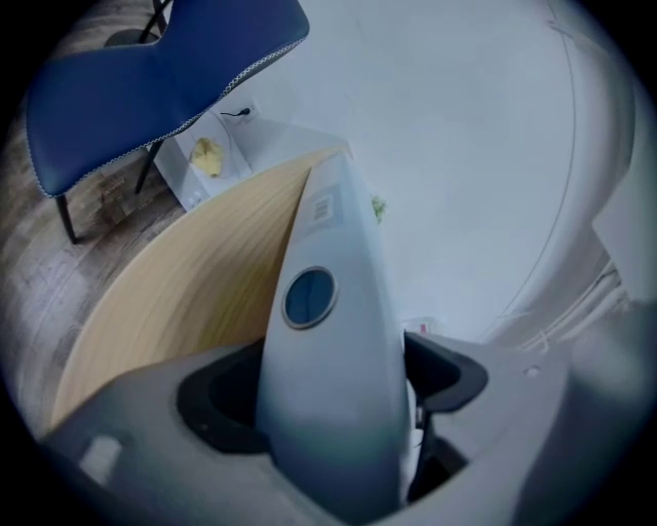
Question: Is it pixel (309, 138) or pixel (426, 202) that's farther from the camera?
A) pixel (426, 202)
B) pixel (309, 138)
Answer: A

Question: Is it pixel (403, 262) or pixel (396, 205) that's farther from the camera?
A) pixel (403, 262)
B) pixel (396, 205)
Answer: A

Question: Is it pixel (473, 225) or pixel (293, 145) that's farther from the camera?
A) pixel (293, 145)
B) pixel (473, 225)
Answer: B

Question: How far into the scene is pixel (412, 289), counting from the camera?
A) 53 cm
B) 104 cm
Answer: B

Question: I need the actual distance from pixel (426, 202) to pixel (412, 289), not the on-screen one.
A) 63 cm
B) 44 cm
Answer: A

